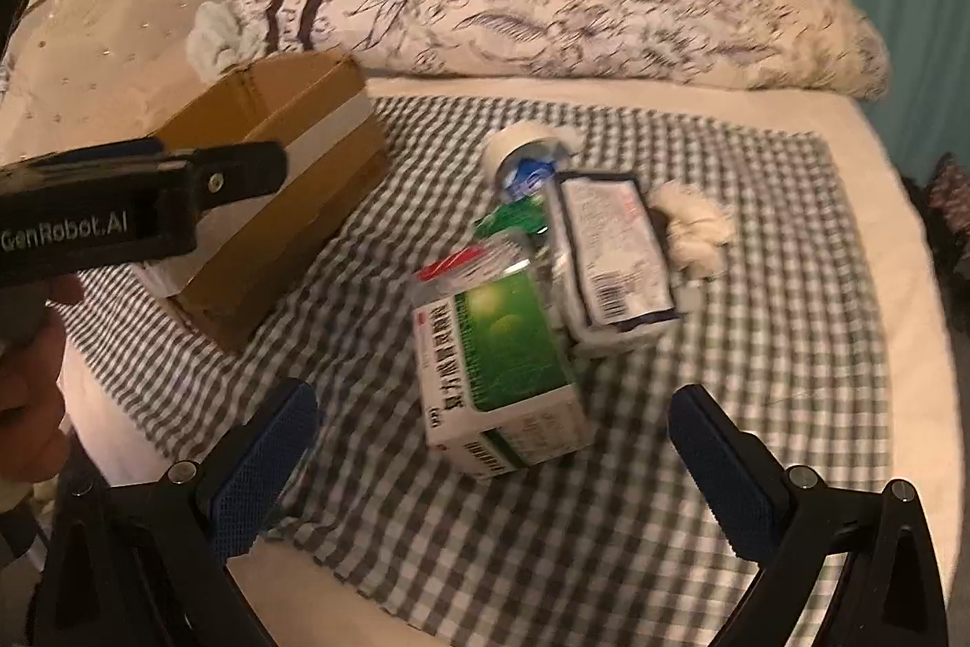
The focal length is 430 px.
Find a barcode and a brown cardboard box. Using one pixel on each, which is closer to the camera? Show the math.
Barcode: at (607, 285), depth ≈ 27.5 cm
Brown cardboard box: at (309, 102), depth ≈ 32.7 cm
Depths: 27.5 < 32.7
Closer: barcode
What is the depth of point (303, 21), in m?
0.59
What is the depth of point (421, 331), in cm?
24.1
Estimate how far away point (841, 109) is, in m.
0.46
